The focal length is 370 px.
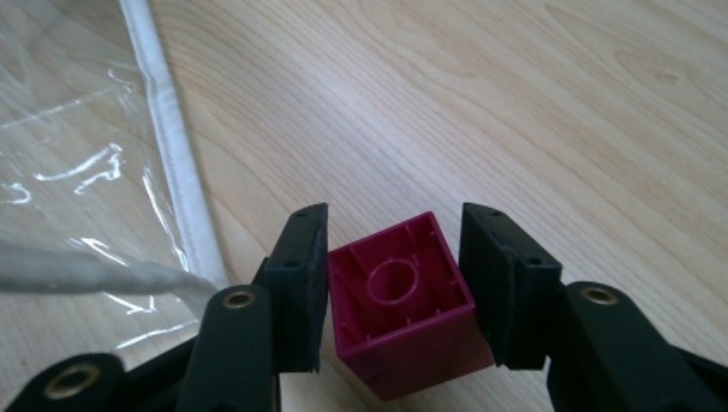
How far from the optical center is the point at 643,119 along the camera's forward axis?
15.2cm

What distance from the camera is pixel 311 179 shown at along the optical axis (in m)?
0.14

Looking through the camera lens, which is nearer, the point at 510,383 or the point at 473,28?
the point at 510,383

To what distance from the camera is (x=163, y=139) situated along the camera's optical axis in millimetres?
144

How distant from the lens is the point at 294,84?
15.8 centimetres

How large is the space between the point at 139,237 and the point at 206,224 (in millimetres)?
24

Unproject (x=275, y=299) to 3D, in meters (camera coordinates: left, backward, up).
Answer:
(0.016, -0.070, -0.018)

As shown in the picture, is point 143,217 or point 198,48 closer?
point 143,217

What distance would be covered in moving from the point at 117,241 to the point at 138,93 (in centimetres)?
6.5

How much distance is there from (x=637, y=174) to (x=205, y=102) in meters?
0.17

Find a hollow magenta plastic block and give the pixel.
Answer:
(404, 304)

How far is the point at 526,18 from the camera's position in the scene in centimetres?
17.6

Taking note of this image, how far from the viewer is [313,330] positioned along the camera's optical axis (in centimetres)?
7.3

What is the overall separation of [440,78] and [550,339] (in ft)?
0.40

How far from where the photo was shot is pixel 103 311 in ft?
0.39

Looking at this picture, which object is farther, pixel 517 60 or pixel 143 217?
pixel 517 60

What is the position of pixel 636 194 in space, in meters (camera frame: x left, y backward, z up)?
(-0.101, -0.138, 0.004)

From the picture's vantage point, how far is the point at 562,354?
0.06 metres
